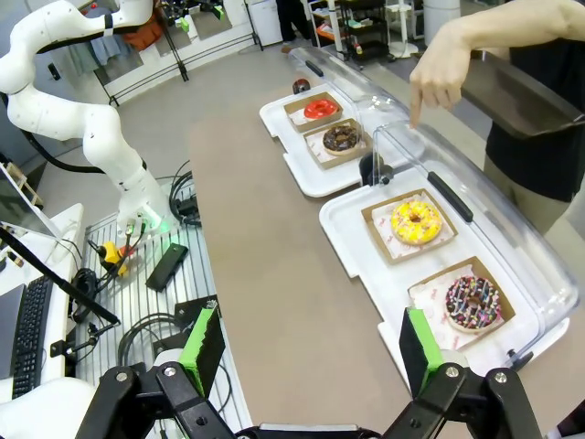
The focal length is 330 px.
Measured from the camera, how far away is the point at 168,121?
2.771 meters

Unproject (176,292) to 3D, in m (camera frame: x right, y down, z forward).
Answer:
(-0.305, 0.171, 0.827)

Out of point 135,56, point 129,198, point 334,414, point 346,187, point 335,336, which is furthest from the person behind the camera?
point 135,56

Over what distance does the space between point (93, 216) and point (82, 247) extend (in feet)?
4.610

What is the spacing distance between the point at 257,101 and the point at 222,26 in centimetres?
296.7

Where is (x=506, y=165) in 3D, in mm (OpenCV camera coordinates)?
(524, -152, 692)

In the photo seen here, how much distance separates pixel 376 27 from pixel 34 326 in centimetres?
319.2

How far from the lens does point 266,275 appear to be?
0.627 m

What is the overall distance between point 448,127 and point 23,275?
8.104 ft

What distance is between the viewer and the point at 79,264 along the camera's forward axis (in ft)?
3.120

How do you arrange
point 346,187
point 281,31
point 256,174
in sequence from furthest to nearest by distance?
point 281,31, point 256,174, point 346,187

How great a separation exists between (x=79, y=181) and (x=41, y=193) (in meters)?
0.649

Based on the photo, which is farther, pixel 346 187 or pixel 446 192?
pixel 346 187

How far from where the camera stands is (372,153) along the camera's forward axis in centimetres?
64.9

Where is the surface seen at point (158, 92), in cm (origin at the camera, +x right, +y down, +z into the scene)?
(-150.7, -150.1, 331.4)

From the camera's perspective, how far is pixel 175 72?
344.5 centimetres

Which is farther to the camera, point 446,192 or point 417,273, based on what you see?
point 417,273

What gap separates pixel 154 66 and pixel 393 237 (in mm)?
3712

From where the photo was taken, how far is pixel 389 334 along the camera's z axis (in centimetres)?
47.7

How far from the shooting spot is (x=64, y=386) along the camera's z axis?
30.3 centimetres

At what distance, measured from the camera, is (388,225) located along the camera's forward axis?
0.624 metres

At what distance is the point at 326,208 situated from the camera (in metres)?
0.661

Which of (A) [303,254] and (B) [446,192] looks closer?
(B) [446,192]
